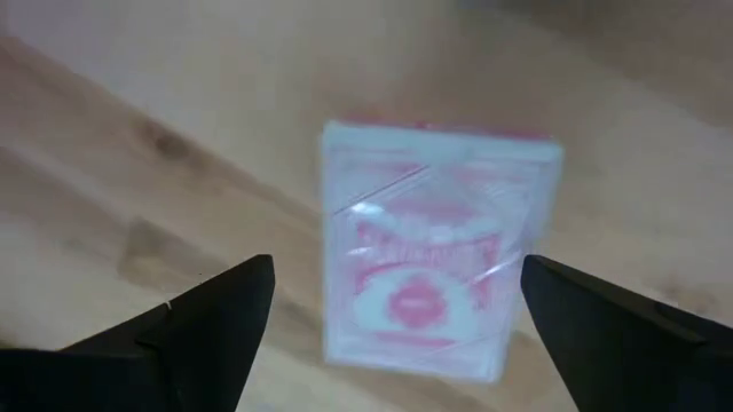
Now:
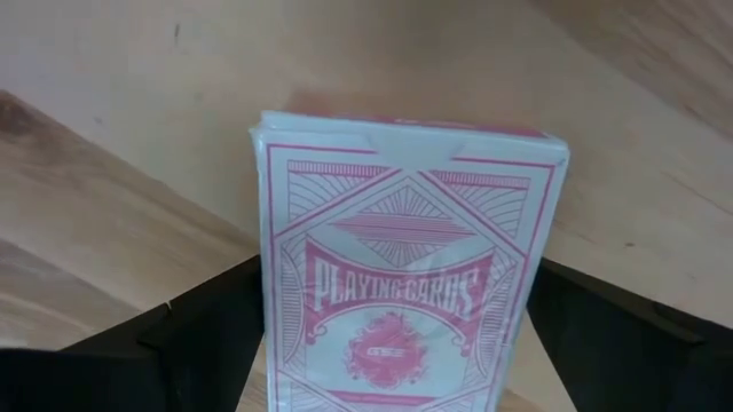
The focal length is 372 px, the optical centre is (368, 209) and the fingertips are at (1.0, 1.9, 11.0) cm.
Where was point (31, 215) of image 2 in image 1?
[185, 214]
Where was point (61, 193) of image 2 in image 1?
[205, 199]
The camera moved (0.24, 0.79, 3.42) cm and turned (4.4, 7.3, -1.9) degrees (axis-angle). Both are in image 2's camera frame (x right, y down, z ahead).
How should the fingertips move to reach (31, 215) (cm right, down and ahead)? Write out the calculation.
In image 1: (185, 214)
Lens distortion: small
With the camera's turn undone = (185, 214) rotated by (-4.4, -7.3, 1.9) degrees = (120, 237)
Parallax in x = 120 - 31 = 89 px
Pixels from centre = 120 - 368 = -248 px
Depth = (focal length * move right - pixels from centre * move ahead) / parallax = (372 * 0.24 - (-248) * 3.42) / 89 = (89.28 - (-848.16)) / 89 = 937.44 / 89 = 10.5 cm
Right of the camera: about -9.7 cm
Down from the camera: about 0.2 cm
Offset = (right, down, depth) - fingertips = (-9.7, 0.2, 10.5) - (1.0, 1.9, 11.0) = (-10.7, -1.7, -0.5) cm
If I closed now, would that point be between the fingertips? no
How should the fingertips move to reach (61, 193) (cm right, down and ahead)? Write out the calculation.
In image 1: (205, 199)
Lens distortion: small
With the camera's turn undone = (205, 199) rotated by (-4.4, -7.3, 1.9) degrees = (145, 221)
Parallax in x = 145 - 61 = 84 px
Pixels from centre = 145 - 368 = -223 px
Depth = (focal length * move right - pixels from centre * move ahead) / parallax = (372 * 0.24 - (-223) * 3.42) / 84 = (89.28 - (-762.66)) / 84 = 851.94 / 84 = 10.1 cm
Right of the camera: about -8.5 cm
Down from the camera: about -0.4 cm
Offset = (right, down, depth) - fingertips = (-8.5, -0.4, 10.1) - (1.0, 1.9, 11.0) = (-9.5, -2.3, -0.9) cm
If I closed now, would that point be between the fingertips? no
